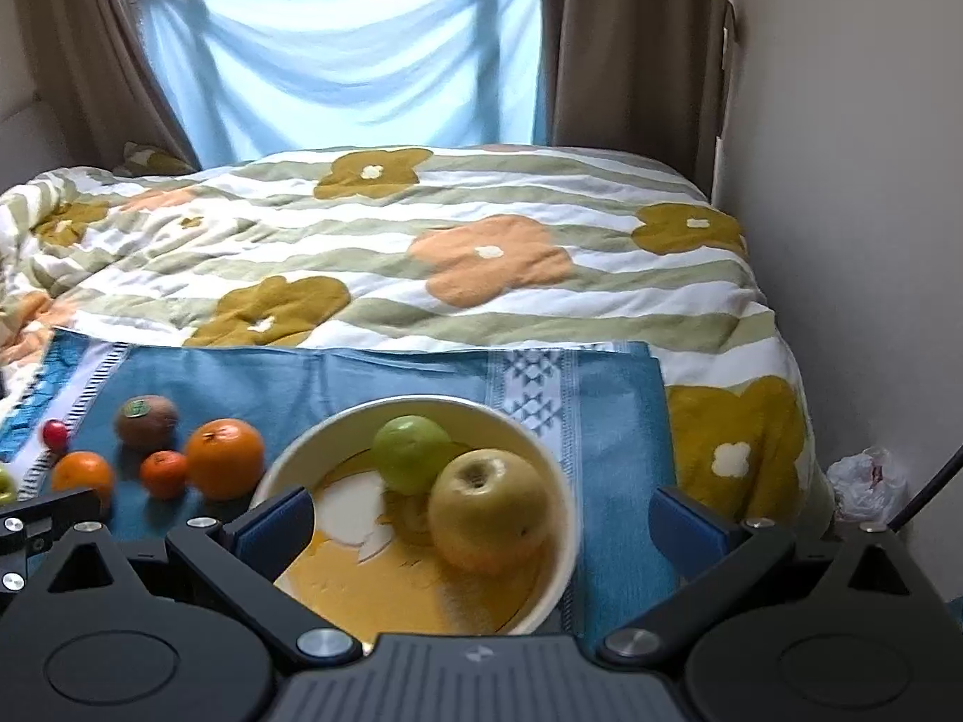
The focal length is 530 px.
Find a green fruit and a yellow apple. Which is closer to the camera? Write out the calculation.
Green fruit: pixel (412, 453), depth: about 32.5 cm
Yellow apple: pixel (490, 510), depth: about 27.6 cm
Comparison: 27.6 < 32.5
Closer: yellow apple
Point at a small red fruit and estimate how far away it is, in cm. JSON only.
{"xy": [54, 432], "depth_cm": 37.3}
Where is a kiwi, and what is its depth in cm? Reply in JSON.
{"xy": [145, 419], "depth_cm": 37.0}
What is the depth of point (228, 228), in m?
1.074
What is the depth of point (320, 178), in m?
1.224
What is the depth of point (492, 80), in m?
1.447
